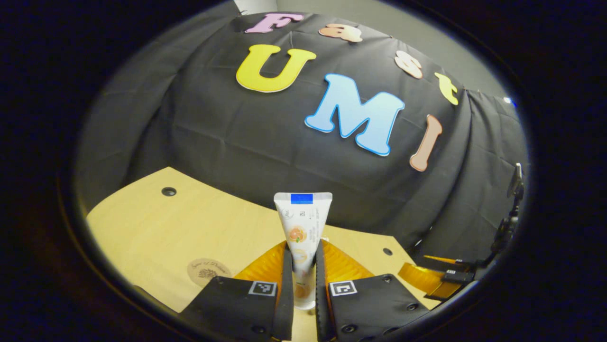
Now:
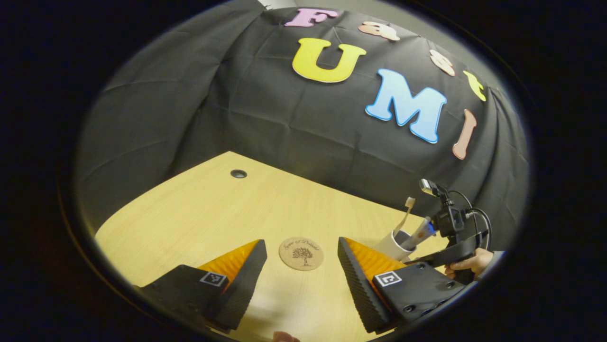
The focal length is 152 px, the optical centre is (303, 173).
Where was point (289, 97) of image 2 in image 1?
[227, 109]
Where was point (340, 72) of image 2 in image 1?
[282, 80]
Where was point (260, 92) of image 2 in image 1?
[202, 105]
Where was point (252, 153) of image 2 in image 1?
[189, 169]
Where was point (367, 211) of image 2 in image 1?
hidden
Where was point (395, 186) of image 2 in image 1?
[337, 206]
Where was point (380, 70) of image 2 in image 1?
[328, 75]
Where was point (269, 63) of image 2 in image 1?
[215, 74]
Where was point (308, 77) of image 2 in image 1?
[248, 87]
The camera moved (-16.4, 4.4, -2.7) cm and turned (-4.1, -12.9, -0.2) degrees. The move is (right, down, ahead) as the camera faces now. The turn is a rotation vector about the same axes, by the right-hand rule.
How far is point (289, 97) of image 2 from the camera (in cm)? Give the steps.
Same point in image 1: (227, 109)
Lens distortion: too large to triangulate
Estimated depth ~ 71.1 cm
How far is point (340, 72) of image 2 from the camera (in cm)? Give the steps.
Same point in image 1: (282, 80)
Lens distortion: too large to triangulate
Estimated depth ~ 62.3 cm
